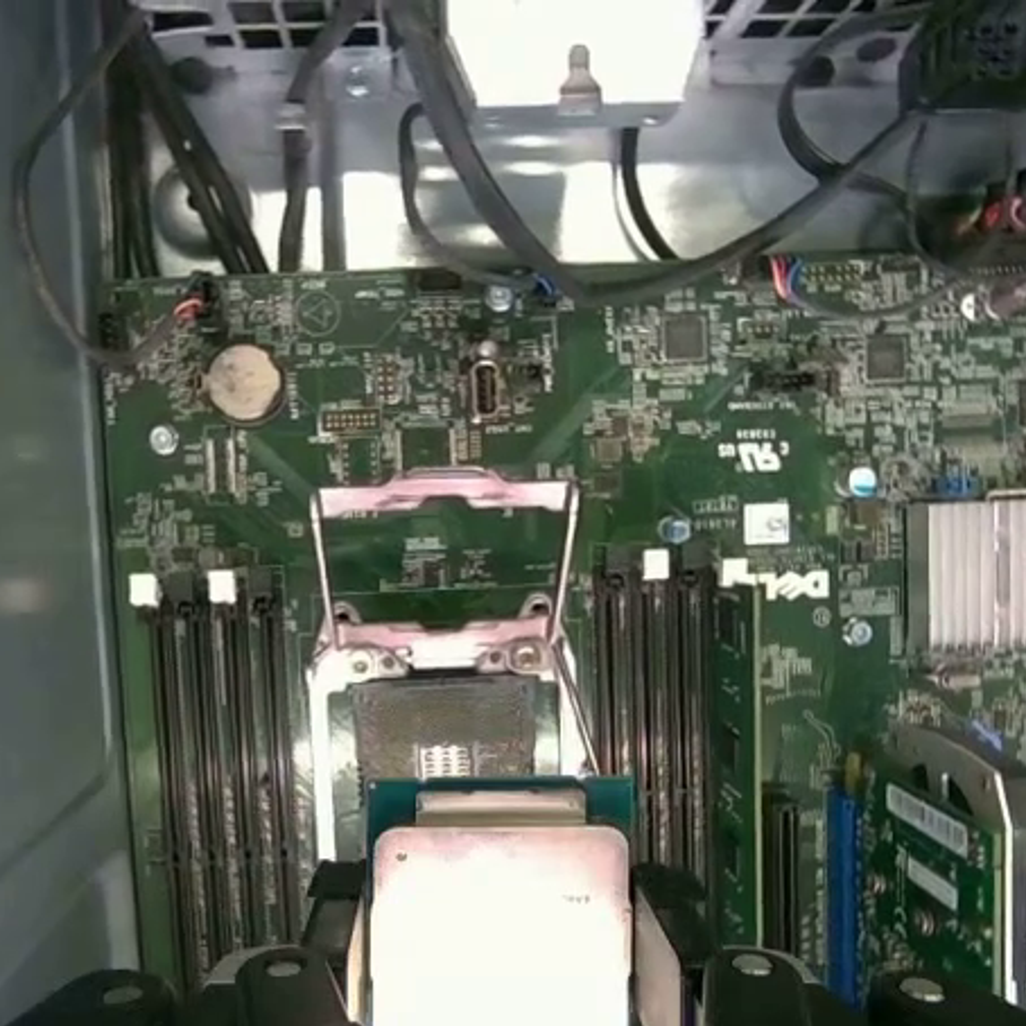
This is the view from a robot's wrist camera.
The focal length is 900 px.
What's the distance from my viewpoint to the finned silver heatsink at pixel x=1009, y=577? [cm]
25.0 cm.
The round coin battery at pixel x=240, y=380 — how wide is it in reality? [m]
0.022 m, roughly.
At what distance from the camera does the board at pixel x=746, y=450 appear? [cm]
The depth is 25.5 cm.
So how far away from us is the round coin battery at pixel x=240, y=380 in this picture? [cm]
It's roughly 24.3 cm from the lens.
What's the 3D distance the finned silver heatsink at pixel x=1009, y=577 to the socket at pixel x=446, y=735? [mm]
It comes to 165 mm.
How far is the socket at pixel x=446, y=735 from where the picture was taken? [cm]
Its depth is about 25.4 cm.
